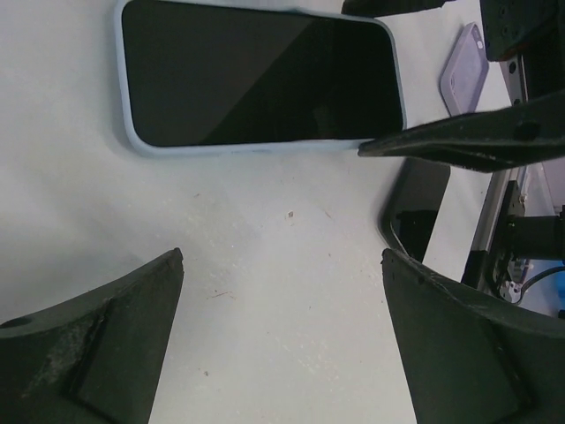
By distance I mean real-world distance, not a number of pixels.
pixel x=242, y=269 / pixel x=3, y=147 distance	12 centimeters
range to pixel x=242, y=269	20 centimeters
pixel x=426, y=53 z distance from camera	38 centimeters
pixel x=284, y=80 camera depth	18 centimeters
